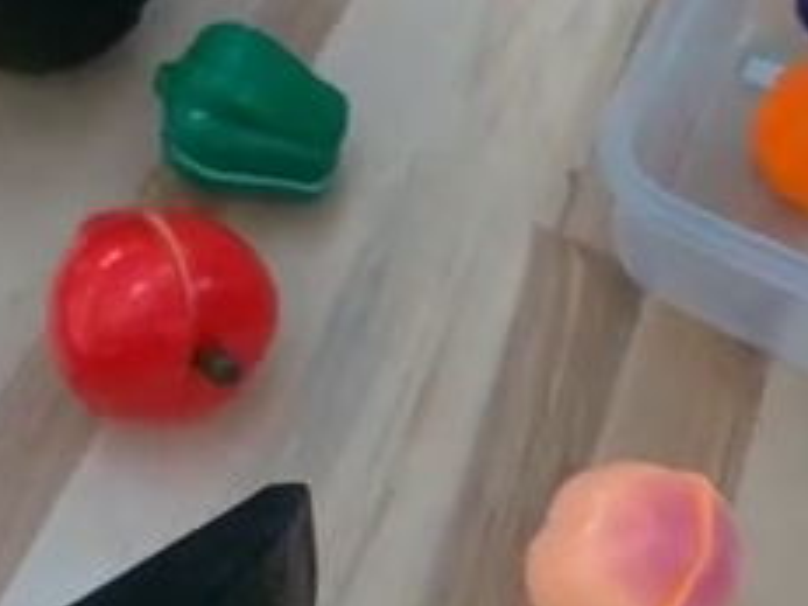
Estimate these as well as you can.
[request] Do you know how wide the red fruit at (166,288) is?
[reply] about 56mm
